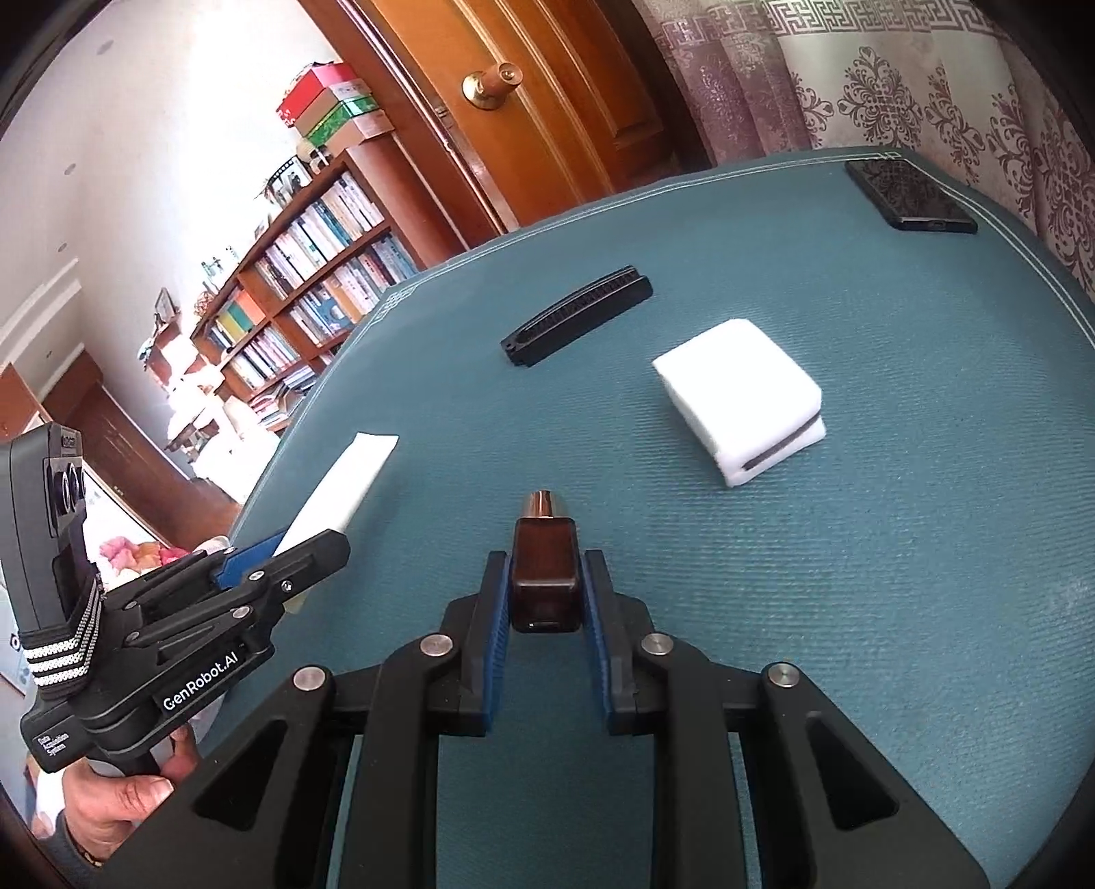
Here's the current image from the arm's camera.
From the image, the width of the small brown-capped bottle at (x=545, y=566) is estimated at 18 mm.
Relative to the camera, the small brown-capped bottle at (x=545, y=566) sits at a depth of 109 mm.
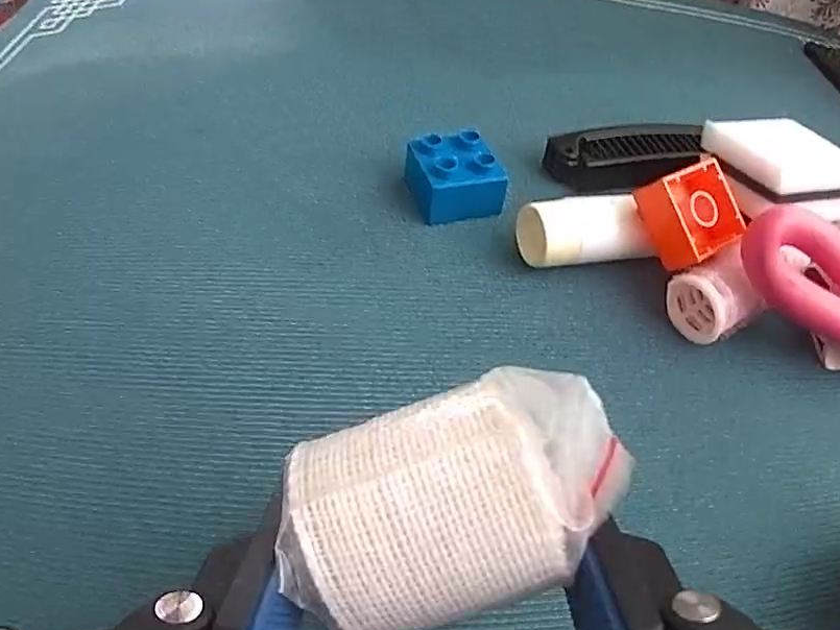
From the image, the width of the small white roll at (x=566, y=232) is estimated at 24 mm.
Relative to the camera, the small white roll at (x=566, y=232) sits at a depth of 218 mm.
